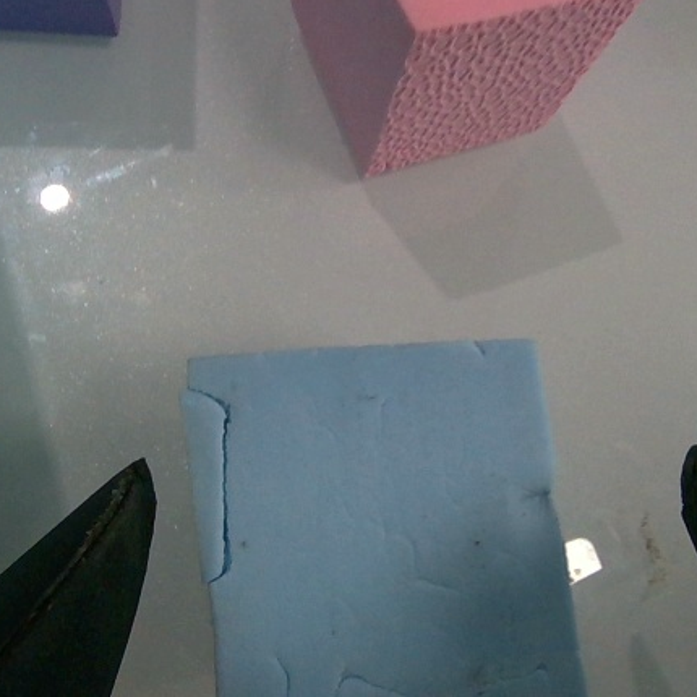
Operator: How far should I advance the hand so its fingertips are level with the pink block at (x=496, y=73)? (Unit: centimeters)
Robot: 8.3cm.
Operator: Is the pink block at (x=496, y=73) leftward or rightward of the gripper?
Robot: Right.
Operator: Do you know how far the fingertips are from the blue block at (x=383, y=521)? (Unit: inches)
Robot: 0.4in.
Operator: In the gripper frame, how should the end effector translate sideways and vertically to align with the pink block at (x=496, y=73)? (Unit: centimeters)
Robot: Right: 2.8cm, up: 4.3cm.
